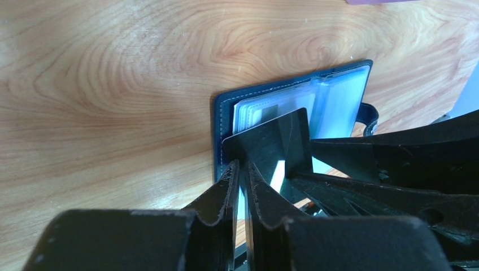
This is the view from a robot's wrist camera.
the card at (270, 141) from gripper fingertips	2.4cm
